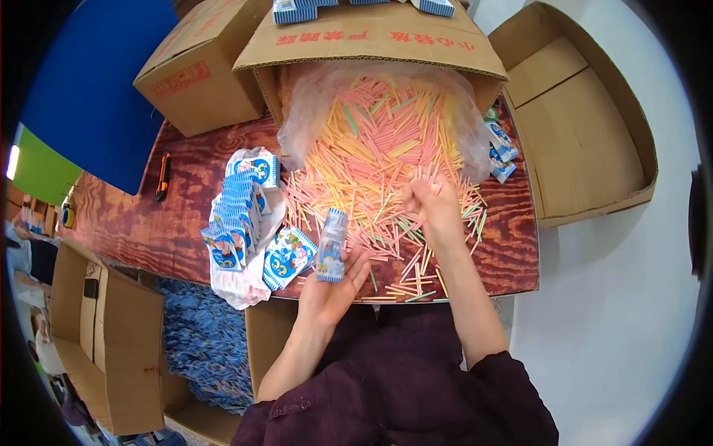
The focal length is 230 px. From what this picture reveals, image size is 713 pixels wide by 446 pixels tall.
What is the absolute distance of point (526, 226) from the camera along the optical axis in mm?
433

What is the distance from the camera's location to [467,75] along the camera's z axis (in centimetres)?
33.6

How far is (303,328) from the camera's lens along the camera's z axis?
0.305 m

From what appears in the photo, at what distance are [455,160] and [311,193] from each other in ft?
0.998

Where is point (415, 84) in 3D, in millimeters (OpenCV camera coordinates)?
(117, -277, 394)

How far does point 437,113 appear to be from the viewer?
1.343 ft

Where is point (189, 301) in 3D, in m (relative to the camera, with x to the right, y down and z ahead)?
(-0.505, 0.239, 0.526)

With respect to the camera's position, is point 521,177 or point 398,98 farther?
point 521,177

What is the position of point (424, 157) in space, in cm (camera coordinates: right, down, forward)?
(13.1, -12.5, 42.4)

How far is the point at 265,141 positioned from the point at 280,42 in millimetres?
280

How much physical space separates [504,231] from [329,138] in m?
0.420

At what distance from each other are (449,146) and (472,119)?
10.5 cm

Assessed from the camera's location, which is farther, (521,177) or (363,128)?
(521,177)

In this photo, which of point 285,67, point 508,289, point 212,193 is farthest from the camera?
point 212,193

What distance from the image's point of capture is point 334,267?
0.338 m

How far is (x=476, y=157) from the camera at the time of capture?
343 mm

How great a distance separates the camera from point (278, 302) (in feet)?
1.499

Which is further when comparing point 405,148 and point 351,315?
point 351,315

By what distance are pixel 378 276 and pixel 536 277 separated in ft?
1.257

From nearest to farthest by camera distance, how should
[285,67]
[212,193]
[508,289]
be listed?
[285,67]
[508,289]
[212,193]

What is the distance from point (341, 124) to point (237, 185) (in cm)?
22.4

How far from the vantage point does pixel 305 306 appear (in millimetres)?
311

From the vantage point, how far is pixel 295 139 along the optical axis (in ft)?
1.265
